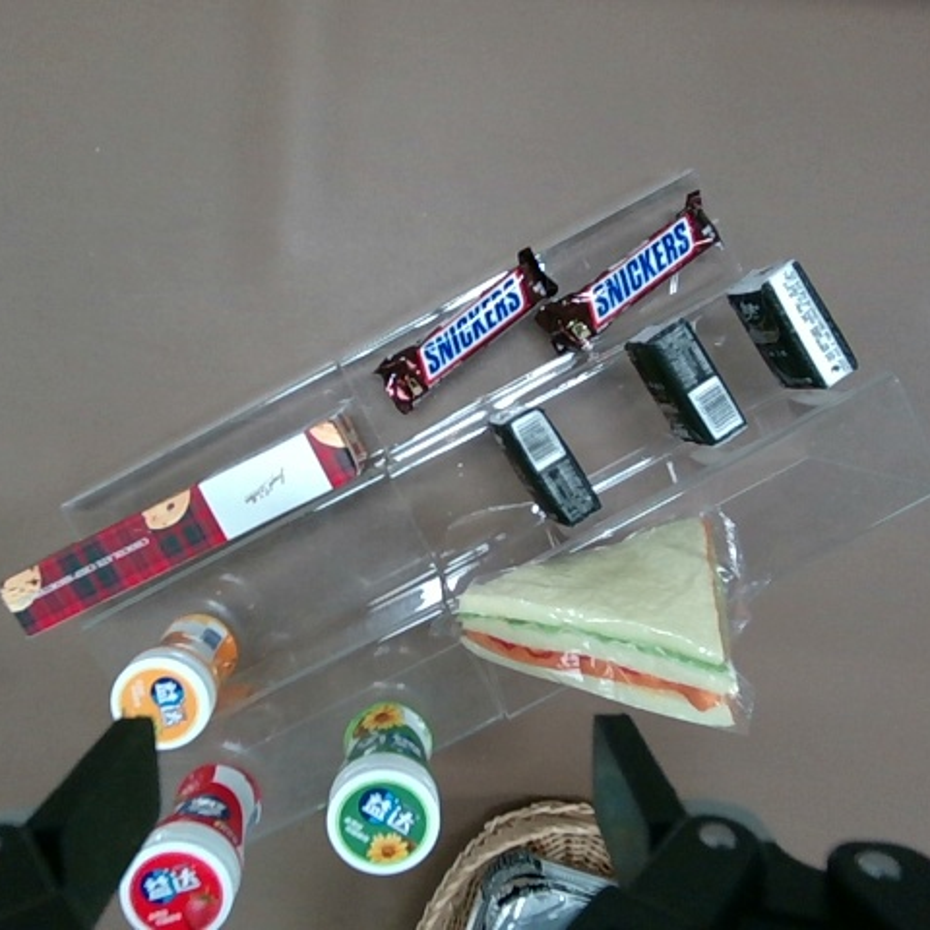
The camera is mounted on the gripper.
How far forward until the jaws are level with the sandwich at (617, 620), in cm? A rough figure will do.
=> about 19 cm
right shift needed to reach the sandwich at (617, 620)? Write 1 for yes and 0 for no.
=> 1
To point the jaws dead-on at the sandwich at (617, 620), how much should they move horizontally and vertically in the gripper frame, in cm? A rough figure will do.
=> 10 cm to the right / 4 cm down
